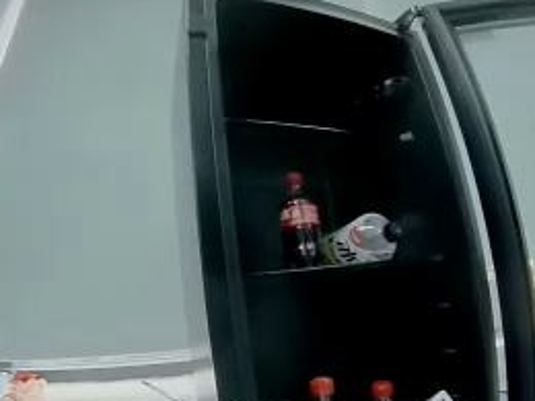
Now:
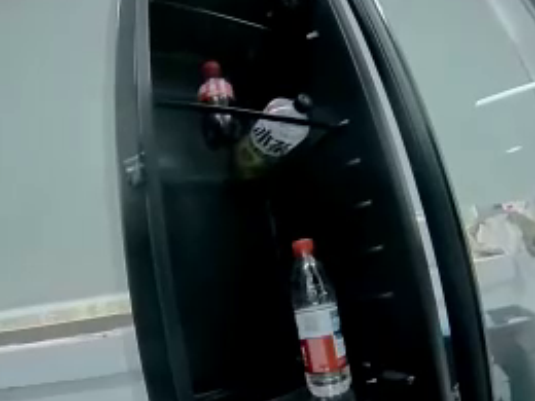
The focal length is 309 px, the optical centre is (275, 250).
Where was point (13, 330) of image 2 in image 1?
[89, 368]
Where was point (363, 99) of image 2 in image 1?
[463, 240]
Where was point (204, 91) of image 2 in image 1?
[287, 217]
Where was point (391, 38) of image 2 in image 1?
[504, 169]
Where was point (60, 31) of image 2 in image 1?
[119, 65]
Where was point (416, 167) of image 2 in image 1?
[510, 335]
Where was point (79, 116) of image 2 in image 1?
[145, 160]
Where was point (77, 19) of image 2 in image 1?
[135, 50]
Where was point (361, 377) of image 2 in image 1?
out of view
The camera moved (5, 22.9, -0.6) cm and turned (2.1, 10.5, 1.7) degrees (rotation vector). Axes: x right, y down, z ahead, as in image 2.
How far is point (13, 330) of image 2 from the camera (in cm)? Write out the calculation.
Match in image 1: (89, 368)
Lens distortion: too large to triangulate
Depth by eye: about 88.0 cm
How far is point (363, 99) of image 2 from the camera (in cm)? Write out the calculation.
Match in image 1: (463, 240)
Lens distortion: too large to triangulate
Depth by eye: about 44.4 cm
